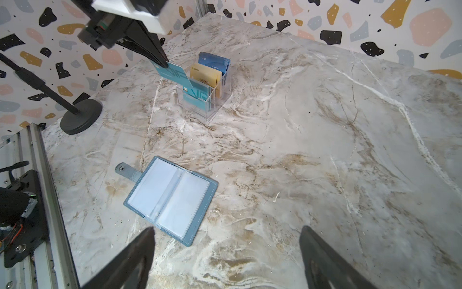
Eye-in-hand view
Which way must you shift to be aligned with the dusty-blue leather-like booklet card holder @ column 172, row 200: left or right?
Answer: Left.
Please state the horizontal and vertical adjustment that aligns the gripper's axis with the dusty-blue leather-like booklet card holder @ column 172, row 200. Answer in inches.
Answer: 3.9 inches to the left and 4.8 inches down.
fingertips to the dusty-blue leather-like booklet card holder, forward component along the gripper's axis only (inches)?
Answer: Roughly 5.9 inches.
